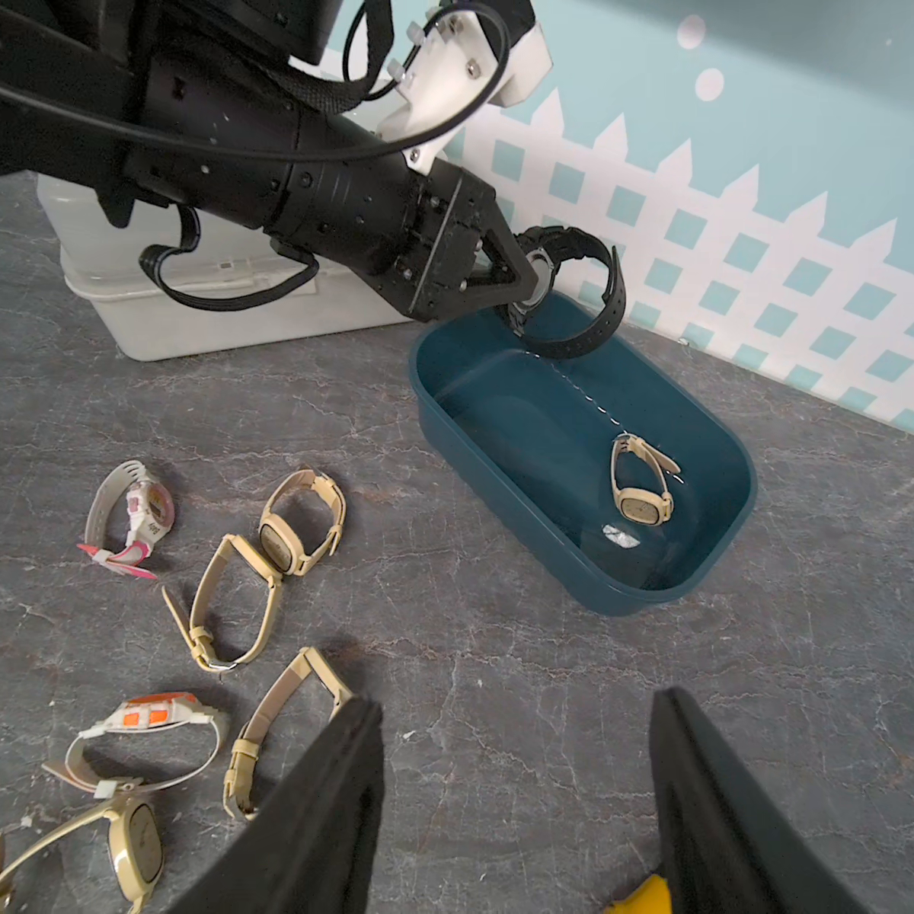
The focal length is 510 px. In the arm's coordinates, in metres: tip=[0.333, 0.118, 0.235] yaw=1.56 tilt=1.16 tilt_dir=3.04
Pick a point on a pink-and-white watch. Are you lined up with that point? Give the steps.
Pink-and-white watch: at (142, 515)
Spot straight below the gripper: (431, 836)
Offset right in the image: about -0.185 m
Offset up in the image: about 0.137 m
Image right, in the arm's axes = (cos(yaw), sin(yaw)) = (cos(1.56), sin(1.56)) = (0.011, 1.000)
Image up, in the arm's axes = (-sin(yaw), cos(yaw)) = (-1.000, 0.011)
Move = offset right * image right + offset up * image up = -0.185 * (0.011, 1.000) + 0.137 * (-1.000, 0.011) = (-0.139, -0.183) m
Goal = tip + move = (0.333, 0.118) + (-0.139, -0.183) = (0.194, -0.065) m
Distance to move = sqrt((-0.139)^2 + (-0.183)^2) = 0.230 m
Lined up (within 0.02 m)? 0.230 >= 0.02, so no
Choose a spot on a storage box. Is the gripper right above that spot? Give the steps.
Storage box: at (528, 426)
Spot straight below the gripper: (431, 836)
Offset right in the image: about 0.051 m
Offset up in the image: about 0.260 m
Image right, in the arm's axes = (cos(yaw), sin(yaw)) = (cos(1.56), sin(1.56)) = (0.011, 1.000)
Image up, in the arm's axes = (-sin(yaw), cos(yaw)) = (-1.000, 0.011)
Move = offset right * image right + offset up * image up = 0.051 * (0.011, 1.000) + 0.260 * (-1.000, 0.011) = (-0.259, 0.054) m
Goal = tip + move = (0.333, 0.118) + (-0.259, 0.054) = (0.074, 0.172) m
Distance to move = sqrt((-0.259)^2 + 0.054^2) = 0.265 m
Lined up (within 0.02 m)? 0.265 >= 0.02, so no
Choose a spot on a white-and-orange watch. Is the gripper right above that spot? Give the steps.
White-and-orange watch: at (150, 720)
Spot straight below the gripper: (431, 836)
Offset right in the image: about -0.139 m
Offset up in the image: about 0.037 m
Image right, in the arm's axes = (cos(yaw), sin(yaw)) = (cos(1.56), sin(1.56)) = (0.011, 1.000)
Image up, in the arm's axes = (-sin(yaw), cos(yaw)) = (-1.000, 0.011)
Move = offset right * image right + offset up * image up = -0.139 * (0.011, 1.000) + 0.037 * (-1.000, 0.011) = (-0.039, -0.139) m
Goal = tip + move = (0.333, 0.118) + (-0.039, -0.139) = (0.294, -0.021) m
Distance to move = sqrt((-0.039)^2 + (-0.139)^2) = 0.144 m
Lined up (within 0.02 m)? 0.144 >= 0.02, so no
